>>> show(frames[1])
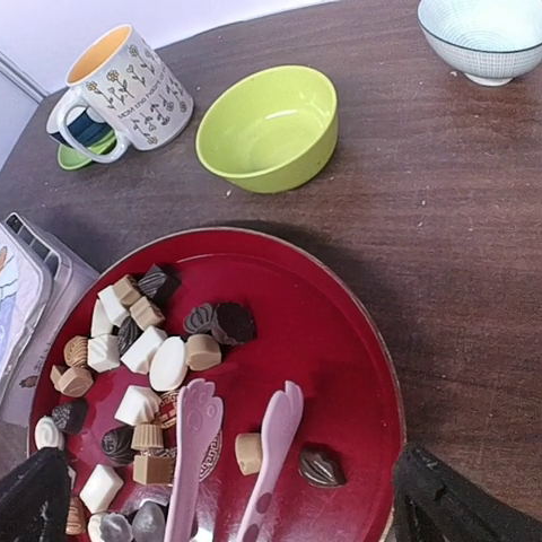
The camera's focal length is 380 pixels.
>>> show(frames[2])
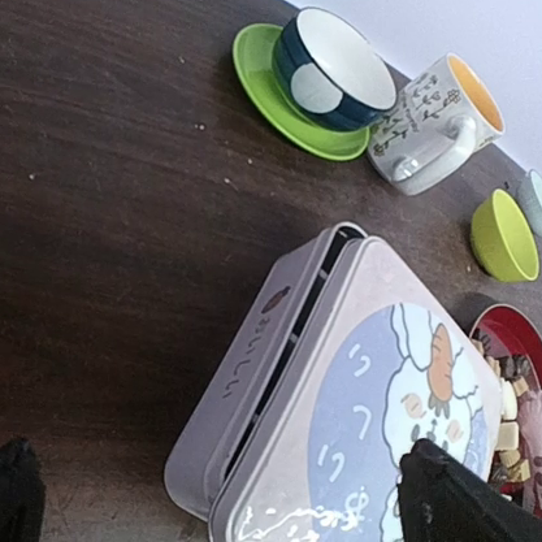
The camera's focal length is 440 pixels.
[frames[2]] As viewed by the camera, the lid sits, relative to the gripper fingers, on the right.
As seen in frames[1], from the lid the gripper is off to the right.
